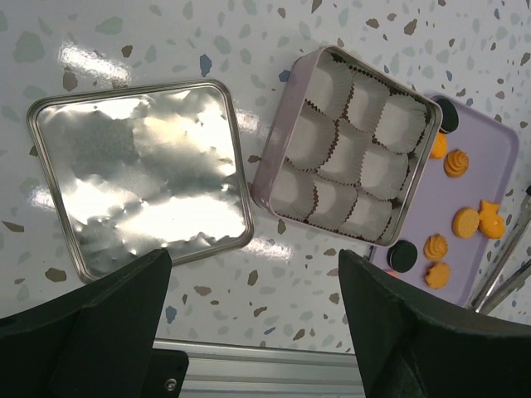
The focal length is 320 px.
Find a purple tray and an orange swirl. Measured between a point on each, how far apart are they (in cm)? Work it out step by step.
Purple tray: at (489, 143), depth ~ 49.3 cm
Orange swirl: at (456, 162), depth ~ 46.2 cm
Offset in the image plane ~ 7.8 cm
Depth offset = 49.3 - 46.2 = 3.1 cm
Straight-line distance = sqrt(offset in the image plane**2 + depth offset**2) = sqrt(7.8**2 + 3.1**2) = 8.4 cm
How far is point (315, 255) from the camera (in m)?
0.421
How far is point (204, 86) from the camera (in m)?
0.331
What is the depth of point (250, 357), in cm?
41.3
